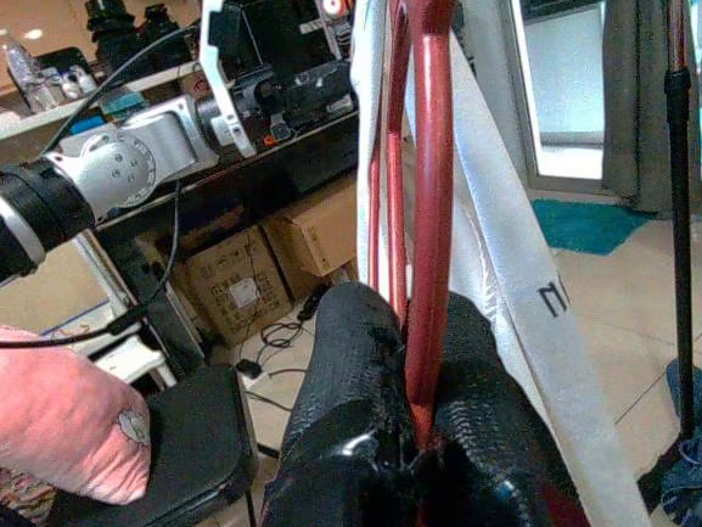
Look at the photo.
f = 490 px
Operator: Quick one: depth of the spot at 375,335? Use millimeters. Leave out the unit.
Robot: 72
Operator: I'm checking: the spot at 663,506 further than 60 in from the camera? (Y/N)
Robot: N
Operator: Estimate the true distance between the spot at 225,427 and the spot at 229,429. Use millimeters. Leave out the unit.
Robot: 10
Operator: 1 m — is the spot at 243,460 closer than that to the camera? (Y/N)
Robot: Y
